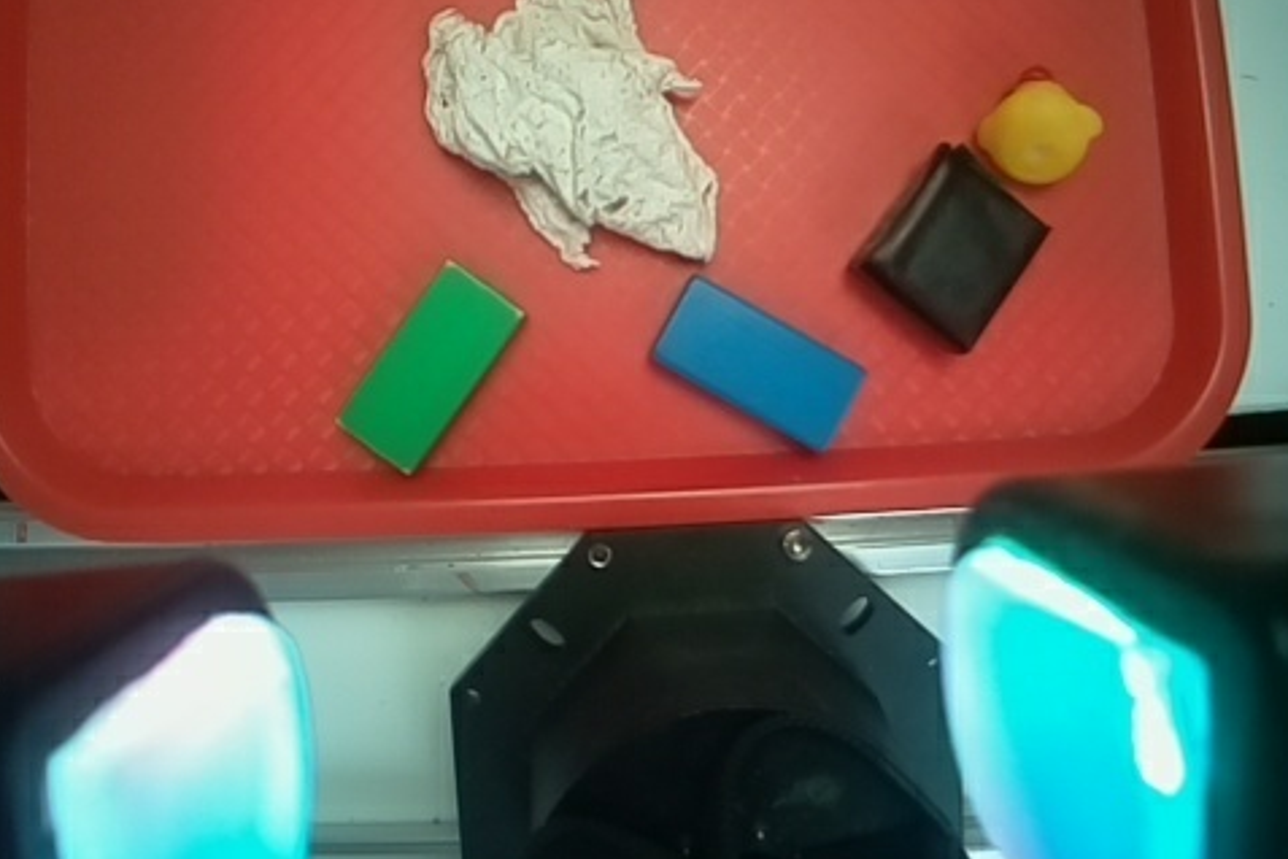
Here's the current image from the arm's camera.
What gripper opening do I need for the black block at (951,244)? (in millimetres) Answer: 43 mm
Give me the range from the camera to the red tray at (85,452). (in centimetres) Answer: 28.1 cm
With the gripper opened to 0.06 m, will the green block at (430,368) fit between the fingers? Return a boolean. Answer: true
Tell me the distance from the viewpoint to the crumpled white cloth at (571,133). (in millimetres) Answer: 273 mm
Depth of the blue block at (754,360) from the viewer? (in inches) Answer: 10.8 in
